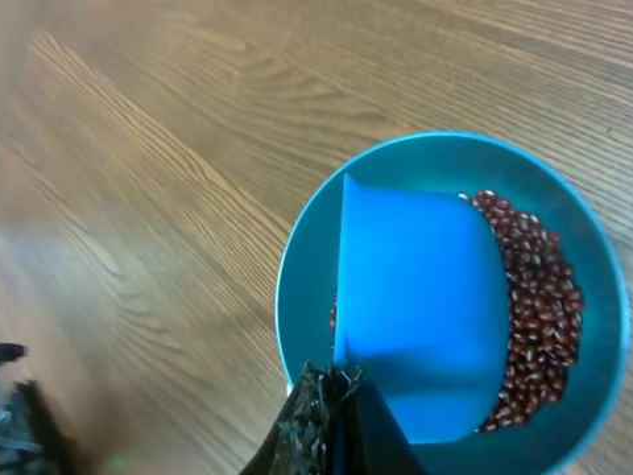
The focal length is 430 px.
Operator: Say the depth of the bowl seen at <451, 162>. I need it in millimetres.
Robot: 224 mm.
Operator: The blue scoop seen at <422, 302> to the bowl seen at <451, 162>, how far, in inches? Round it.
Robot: 5 in.
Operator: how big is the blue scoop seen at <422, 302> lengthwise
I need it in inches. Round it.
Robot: 3 in.
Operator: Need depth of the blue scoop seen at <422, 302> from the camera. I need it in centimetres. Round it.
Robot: 11 cm.
